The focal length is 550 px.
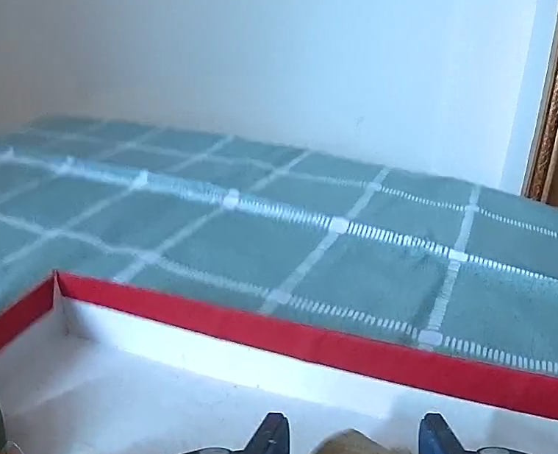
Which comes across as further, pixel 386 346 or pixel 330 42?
pixel 330 42

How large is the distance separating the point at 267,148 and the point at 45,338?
37.8 centimetres

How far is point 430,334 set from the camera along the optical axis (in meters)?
0.29

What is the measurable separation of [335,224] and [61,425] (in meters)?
0.26

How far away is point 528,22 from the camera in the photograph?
699 millimetres

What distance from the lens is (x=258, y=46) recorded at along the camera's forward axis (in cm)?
77.5

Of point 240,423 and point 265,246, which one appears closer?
point 240,423

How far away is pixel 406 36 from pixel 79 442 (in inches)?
27.30

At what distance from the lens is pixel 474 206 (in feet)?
1.54

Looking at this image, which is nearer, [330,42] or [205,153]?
[205,153]

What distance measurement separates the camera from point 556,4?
2.025 feet

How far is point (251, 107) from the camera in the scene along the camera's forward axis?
81.0 centimetres

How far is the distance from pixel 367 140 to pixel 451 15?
224 mm

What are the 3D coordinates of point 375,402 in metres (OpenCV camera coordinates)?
(0.040, 0.073, 0.219)

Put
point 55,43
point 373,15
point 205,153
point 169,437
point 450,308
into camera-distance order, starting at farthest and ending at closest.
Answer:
1. point 55,43
2. point 373,15
3. point 205,153
4. point 450,308
5. point 169,437

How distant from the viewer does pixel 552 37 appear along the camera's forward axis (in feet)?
2.06

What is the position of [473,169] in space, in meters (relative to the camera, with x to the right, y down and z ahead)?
(0.290, -0.091, 0.794)

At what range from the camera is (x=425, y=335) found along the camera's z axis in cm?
29.0

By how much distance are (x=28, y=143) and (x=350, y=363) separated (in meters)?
0.49

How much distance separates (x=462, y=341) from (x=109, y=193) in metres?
0.31

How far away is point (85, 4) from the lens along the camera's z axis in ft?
2.57

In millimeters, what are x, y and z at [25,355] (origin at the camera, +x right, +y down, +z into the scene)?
(-122, 56, 236)

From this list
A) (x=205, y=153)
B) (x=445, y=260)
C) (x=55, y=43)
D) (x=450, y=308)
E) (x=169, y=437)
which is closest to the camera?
(x=169, y=437)
